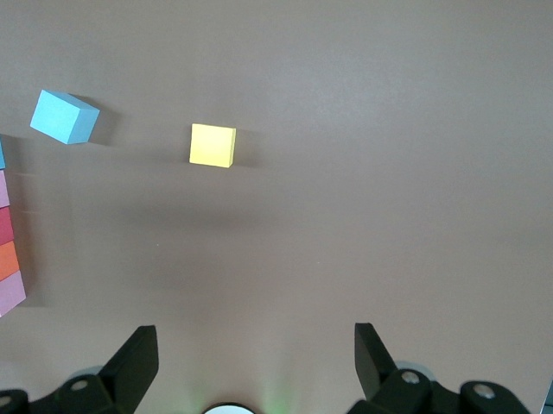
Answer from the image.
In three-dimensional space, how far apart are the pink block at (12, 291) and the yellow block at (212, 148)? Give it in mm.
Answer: 462 mm
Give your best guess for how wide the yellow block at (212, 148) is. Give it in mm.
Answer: 66 mm
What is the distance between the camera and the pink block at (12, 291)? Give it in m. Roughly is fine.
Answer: 0.60 m
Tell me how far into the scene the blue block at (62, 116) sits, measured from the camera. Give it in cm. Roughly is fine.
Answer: 50 cm
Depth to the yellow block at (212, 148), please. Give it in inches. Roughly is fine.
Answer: 20 in
